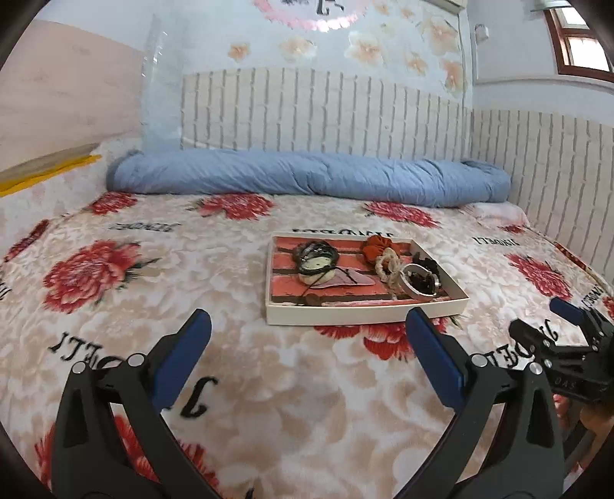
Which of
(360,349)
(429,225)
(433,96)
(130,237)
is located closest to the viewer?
(360,349)

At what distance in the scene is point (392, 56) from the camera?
3.278ft

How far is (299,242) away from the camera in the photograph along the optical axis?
1.651 ft

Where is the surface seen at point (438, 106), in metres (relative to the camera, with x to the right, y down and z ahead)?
(0.829, -0.871, 1.139)

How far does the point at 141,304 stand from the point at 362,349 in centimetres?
32.7

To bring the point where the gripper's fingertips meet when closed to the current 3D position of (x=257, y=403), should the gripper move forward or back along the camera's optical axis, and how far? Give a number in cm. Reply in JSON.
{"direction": "forward", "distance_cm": 6.3}

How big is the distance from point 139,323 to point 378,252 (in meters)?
0.427

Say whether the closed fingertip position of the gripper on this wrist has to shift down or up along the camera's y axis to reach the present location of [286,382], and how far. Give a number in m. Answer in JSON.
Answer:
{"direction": "down", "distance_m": 0.114}

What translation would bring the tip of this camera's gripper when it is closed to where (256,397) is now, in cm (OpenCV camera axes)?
(-5.1, 12.1, 7.0)

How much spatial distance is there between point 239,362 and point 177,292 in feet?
0.561

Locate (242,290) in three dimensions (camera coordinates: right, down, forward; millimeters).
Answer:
(-100, 73, 358)

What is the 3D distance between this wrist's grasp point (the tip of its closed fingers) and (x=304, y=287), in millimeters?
254

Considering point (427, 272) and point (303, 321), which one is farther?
point (427, 272)

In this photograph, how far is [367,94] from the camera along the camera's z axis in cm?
111.1

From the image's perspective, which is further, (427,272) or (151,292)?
(427,272)

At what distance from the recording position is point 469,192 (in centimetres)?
88.8

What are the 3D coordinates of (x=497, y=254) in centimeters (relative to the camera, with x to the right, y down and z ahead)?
(58.6, 3.1, 55.7)

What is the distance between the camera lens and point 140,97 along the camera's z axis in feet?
2.910

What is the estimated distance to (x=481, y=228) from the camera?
0.768 meters

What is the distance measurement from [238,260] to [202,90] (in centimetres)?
115.4

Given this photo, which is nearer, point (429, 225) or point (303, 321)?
point (303, 321)

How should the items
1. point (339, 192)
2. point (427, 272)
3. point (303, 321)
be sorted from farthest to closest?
point (339, 192), point (427, 272), point (303, 321)

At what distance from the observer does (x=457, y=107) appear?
1.135 m

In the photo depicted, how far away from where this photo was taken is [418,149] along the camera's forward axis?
126.7 cm

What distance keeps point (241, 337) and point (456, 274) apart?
453 millimetres

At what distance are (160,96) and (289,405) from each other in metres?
1.524

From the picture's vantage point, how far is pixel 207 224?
0.592 m
